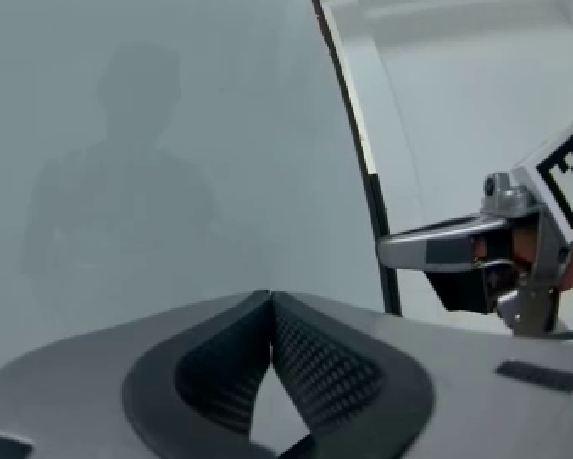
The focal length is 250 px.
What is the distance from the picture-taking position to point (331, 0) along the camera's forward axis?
2.124 feet

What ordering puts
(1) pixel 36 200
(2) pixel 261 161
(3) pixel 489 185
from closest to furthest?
(1) pixel 36 200 → (3) pixel 489 185 → (2) pixel 261 161

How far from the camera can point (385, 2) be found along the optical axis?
651mm

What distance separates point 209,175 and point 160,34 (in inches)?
6.10

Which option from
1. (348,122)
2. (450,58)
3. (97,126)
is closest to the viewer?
(97,126)

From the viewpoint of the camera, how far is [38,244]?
131mm

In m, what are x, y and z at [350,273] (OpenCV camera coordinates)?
(0.087, 0.062, 0.359)

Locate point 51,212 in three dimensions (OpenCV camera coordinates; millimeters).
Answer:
(-159, -3, 137)

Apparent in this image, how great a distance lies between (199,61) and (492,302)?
360mm

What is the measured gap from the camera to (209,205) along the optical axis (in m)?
0.22

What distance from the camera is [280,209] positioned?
281mm

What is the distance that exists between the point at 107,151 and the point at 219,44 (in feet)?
0.60

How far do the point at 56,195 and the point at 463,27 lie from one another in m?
1.12

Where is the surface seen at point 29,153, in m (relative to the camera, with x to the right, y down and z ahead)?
(-0.178, -0.042, 0.123)

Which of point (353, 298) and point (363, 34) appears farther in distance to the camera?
point (363, 34)

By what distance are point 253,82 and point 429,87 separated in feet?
2.21

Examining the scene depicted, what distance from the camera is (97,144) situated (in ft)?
0.52

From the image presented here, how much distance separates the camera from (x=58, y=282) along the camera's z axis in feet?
0.46

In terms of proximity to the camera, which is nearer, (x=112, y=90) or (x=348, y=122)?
(x=112, y=90)

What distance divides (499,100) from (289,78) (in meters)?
0.76

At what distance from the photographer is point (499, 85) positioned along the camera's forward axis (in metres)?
0.61

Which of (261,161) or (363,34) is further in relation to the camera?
(363,34)

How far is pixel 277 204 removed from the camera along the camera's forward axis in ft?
0.92
